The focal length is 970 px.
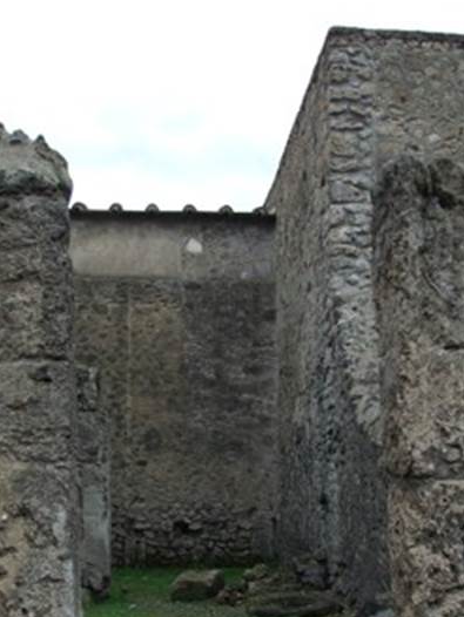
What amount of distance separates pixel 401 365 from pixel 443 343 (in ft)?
0.64

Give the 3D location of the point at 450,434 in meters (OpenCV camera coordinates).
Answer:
(0.87, 0.50, 3.84)

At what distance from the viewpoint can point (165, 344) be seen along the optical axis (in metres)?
14.4

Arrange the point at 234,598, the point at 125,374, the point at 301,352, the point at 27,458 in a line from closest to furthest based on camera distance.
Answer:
the point at 27,458, the point at 234,598, the point at 301,352, the point at 125,374

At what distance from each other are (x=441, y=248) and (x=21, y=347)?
5.67ft

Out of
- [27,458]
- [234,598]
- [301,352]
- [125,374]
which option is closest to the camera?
[27,458]

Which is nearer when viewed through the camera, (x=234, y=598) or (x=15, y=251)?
(x=15, y=251)

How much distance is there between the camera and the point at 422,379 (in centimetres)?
389

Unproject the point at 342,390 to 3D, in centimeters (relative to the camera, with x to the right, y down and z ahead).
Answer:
(100, 74, 881)

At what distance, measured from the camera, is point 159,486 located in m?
13.7

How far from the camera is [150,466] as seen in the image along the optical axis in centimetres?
1381

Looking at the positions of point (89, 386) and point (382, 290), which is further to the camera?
point (89, 386)

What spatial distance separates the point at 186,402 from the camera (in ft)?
46.3

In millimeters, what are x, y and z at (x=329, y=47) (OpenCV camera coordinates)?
(961, -2564, 9898)

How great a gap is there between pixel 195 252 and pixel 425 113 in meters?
5.44

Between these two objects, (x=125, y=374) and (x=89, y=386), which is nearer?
(x=89, y=386)

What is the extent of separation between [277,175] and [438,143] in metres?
4.41

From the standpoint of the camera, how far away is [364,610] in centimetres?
727

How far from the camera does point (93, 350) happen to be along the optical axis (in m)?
14.3

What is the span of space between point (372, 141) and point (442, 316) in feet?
19.8

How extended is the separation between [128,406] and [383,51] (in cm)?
644

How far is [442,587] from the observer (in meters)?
3.73

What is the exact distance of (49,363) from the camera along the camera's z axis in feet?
12.3
